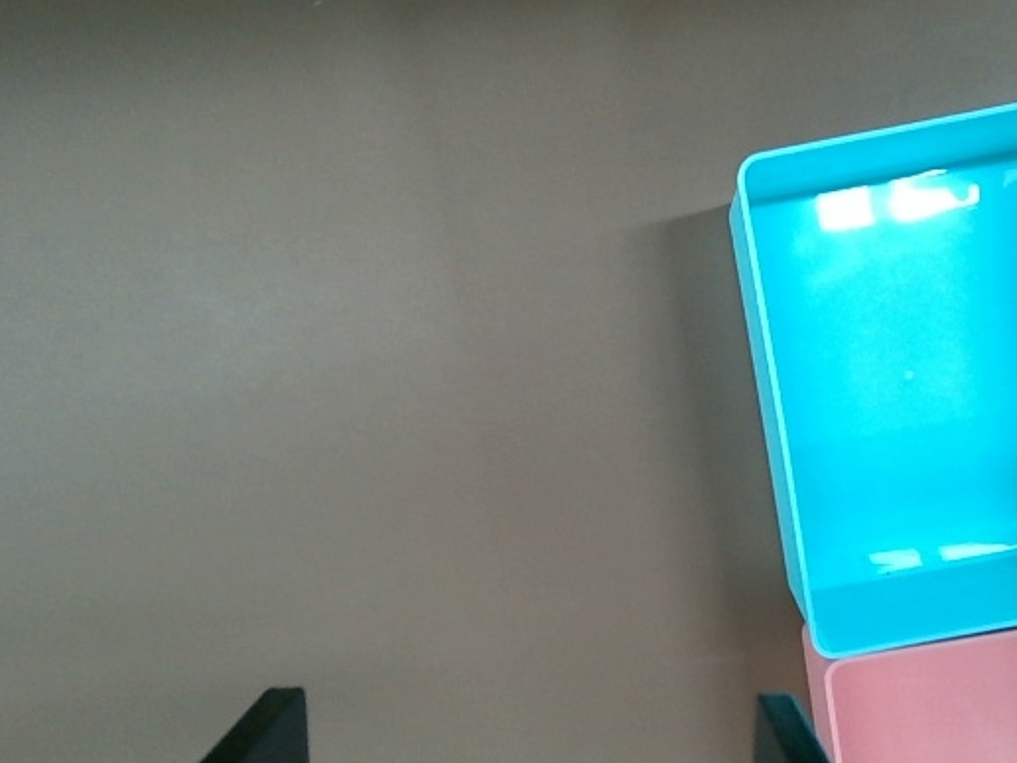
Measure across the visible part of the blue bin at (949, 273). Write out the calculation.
True span ≈ 33.1 cm
Edges: (928, 121), (1009, 625)
Apparent span = √((1009 - 928)² + (625 - 121)²) = 510 px
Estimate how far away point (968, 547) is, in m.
0.591
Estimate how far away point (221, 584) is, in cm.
60.5
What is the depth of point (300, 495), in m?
0.597
